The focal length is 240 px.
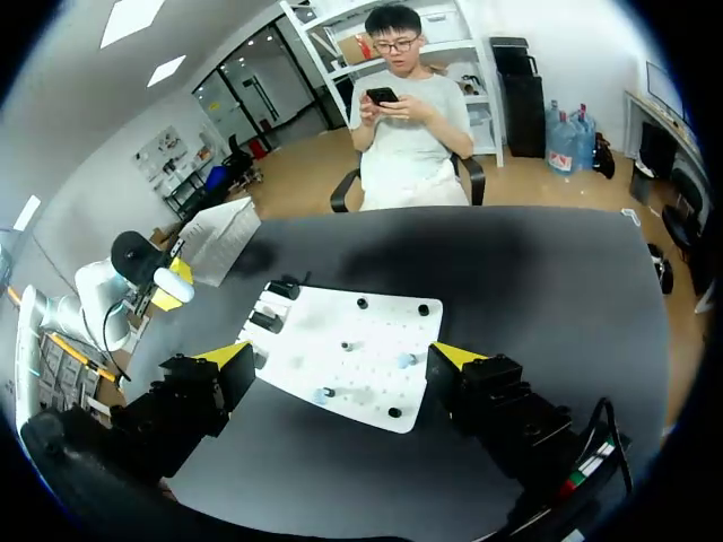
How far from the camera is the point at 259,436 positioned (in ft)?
0.78

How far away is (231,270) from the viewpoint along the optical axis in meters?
0.52

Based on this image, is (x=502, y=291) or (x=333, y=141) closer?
(x=502, y=291)

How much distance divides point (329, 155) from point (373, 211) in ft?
9.10

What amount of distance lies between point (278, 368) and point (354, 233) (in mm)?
259

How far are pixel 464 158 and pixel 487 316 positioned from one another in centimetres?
78.5

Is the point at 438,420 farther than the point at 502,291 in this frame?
No

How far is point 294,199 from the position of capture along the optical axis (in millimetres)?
2392

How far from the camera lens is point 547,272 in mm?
228

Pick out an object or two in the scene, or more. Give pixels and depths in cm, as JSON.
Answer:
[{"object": "board", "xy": [329, 328], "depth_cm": 30.8}, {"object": "case", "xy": [175, 286], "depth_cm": 20.5}]

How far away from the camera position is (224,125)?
3.99m

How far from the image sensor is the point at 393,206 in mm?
823

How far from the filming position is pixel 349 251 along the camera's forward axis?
1.309ft

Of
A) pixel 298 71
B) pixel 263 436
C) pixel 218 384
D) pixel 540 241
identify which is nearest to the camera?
pixel 218 384

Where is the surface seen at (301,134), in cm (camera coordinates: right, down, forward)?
(-89.9, -243.9, 400.8)

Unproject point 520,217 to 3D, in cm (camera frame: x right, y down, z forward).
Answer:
(26.6, -7.2, 29.7)

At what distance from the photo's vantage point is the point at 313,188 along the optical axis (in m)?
2.39

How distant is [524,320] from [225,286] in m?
0.55
